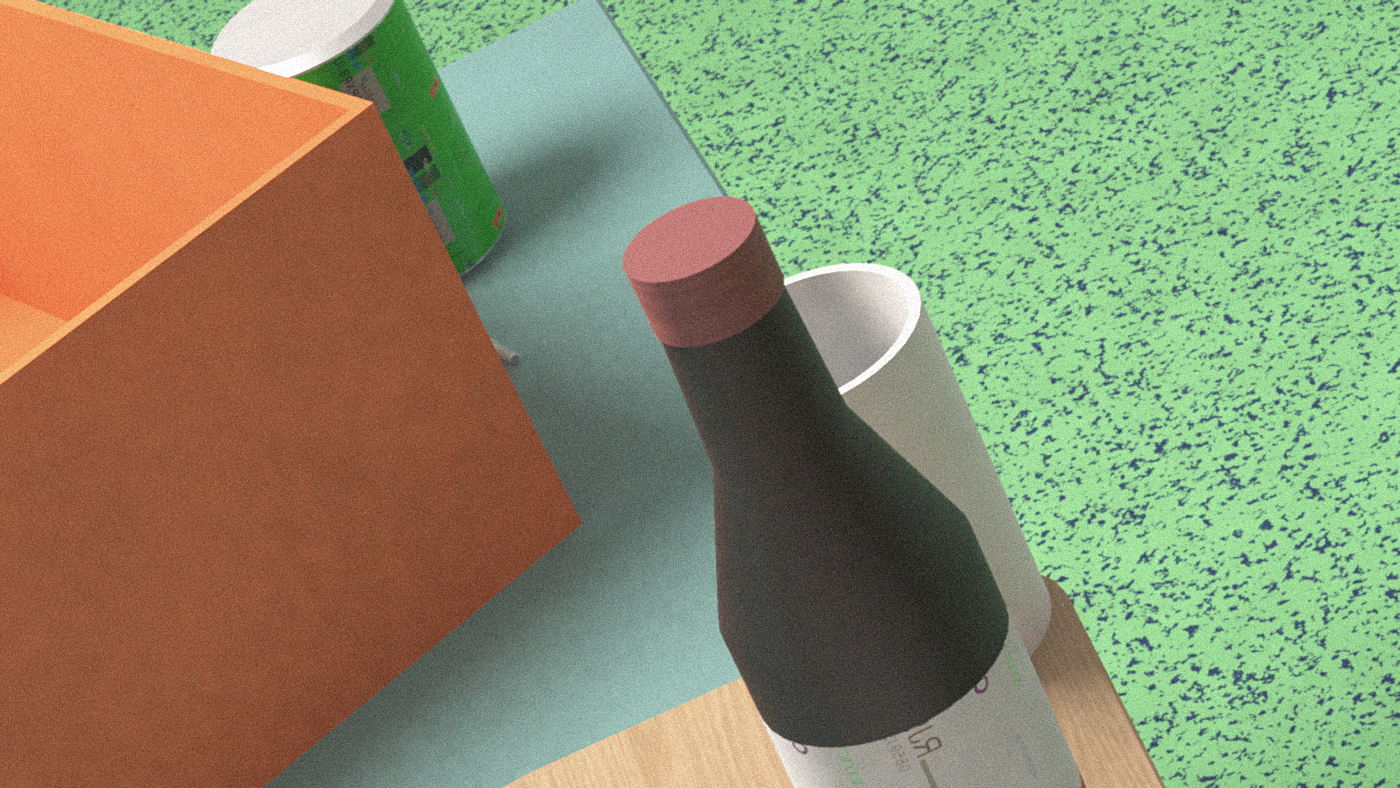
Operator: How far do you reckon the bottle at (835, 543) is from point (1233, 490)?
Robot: 4.9 feet
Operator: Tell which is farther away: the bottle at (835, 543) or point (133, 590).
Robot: Point (133, 590)
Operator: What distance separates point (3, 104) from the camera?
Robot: 5.3 feet
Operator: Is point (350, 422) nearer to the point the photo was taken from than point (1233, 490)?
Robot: Yes
